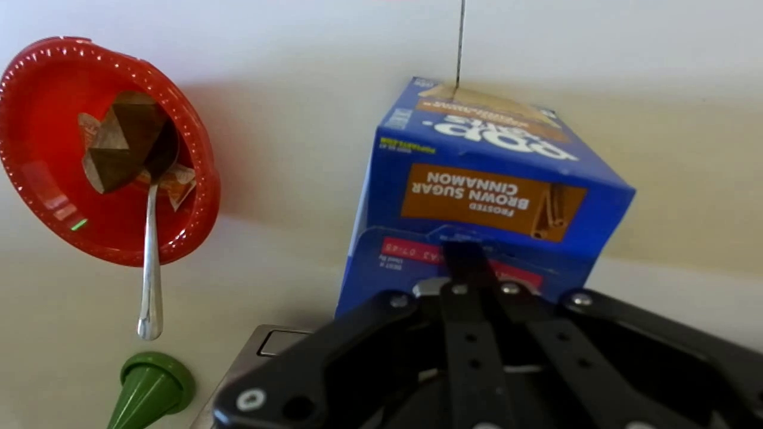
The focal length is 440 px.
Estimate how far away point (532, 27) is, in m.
0.251
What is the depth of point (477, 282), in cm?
13.3
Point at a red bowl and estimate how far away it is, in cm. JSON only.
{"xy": [47, 179], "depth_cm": 30.1}
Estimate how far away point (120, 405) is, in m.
0.381
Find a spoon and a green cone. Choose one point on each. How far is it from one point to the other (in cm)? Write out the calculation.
Spoon: pixel (151, 280), depth ~ 29.5 cm
Green cone: pixel (152, 389), depth ~ 39.5 cm
Offset across the image ~ 12.5 cm
Depth offset = 39.5 - 29.5 = 10.0 cm
Straight-line distance = sqrt(offset across the image**2 + depth offset**2) = sqrt(12.5**2 + 10.0**2) = 16.0 cm
